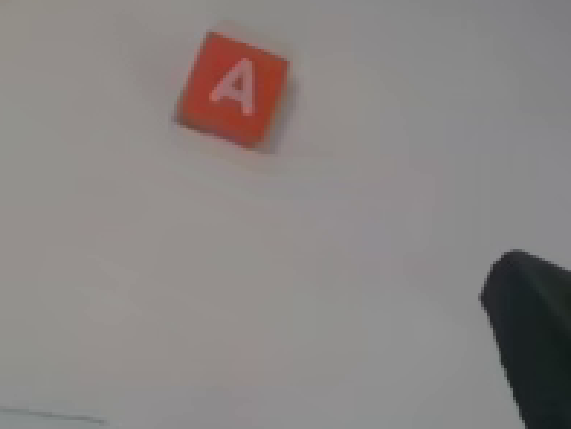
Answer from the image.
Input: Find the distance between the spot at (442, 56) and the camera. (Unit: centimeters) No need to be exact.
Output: 37 cm
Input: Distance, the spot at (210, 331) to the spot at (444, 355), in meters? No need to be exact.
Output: 0.08 m
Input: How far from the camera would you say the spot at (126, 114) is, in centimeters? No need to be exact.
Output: 33 cm
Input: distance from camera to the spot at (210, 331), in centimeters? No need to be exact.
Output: 33 cm
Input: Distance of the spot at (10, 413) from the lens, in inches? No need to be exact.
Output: 12 in
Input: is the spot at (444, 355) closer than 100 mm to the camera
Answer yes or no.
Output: no
